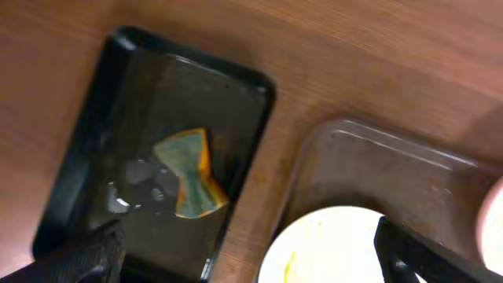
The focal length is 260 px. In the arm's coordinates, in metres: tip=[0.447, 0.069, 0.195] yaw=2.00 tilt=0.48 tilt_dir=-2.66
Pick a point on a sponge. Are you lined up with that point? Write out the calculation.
Sponge: pixel (189, 173)
Spot straight below the gripper: (255, 175)
Gap right in the image ≈ -0.071 m
Gap up in the image ≈ 0.004 m
Image right, in the arm's axes = (cos(yaw), sin(yaw)) = (cos(2.00), sin(2.00)) = (-0.416, 0.909)
Image up, in the arm's axes = (-sin(yaw), cos(yaw)) = (-0.909, -0.416)
Move = gap right * image right + gap up * image up = -0.071 * (-0.416, 0.909) + 0.004 * (-0.909, -0.416) = (0.026, -0.066) m
New position = tip + move = (0.447, 0.069) + (0.026, -0.066) = (0.473, 0.003) m
Length of the move = sqrt(0.026^2 + (-0.066)^2) = 0.071 m
Lined up (within 0.02 m)? 0.071 >= 0.02, so no
